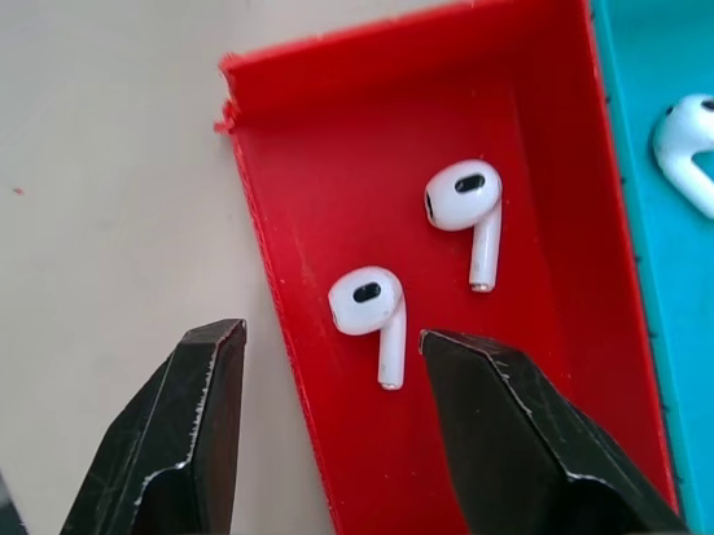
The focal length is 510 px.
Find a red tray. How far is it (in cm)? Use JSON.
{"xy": [341, 122], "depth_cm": 12.7}
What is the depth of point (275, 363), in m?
0.130
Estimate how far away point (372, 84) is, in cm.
12.4
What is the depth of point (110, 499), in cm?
5.7
